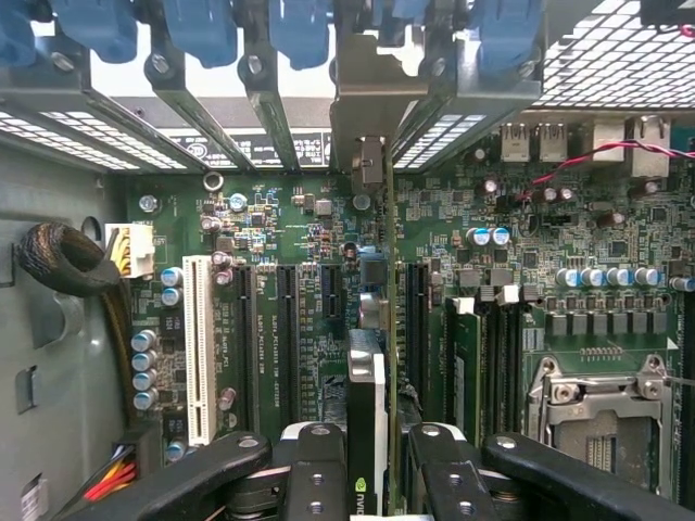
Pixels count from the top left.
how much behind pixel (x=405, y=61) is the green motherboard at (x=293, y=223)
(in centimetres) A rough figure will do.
Roughly 11 centimeters farther from the camera.

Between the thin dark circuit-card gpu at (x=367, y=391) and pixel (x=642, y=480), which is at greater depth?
I think pixel (x=642, y=480).

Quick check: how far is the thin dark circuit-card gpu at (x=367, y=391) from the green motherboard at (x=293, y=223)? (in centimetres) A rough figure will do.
Around 10 centimeters.

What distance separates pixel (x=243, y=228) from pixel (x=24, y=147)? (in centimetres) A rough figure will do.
Just about 9 centimeters.

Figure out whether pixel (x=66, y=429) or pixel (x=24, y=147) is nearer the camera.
Pixel (x=24, y=147) is in front.

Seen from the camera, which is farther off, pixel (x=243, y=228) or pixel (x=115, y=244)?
It would be pixel (x=243, y=228).

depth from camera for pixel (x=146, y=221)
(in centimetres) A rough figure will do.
About 20 centimeters.

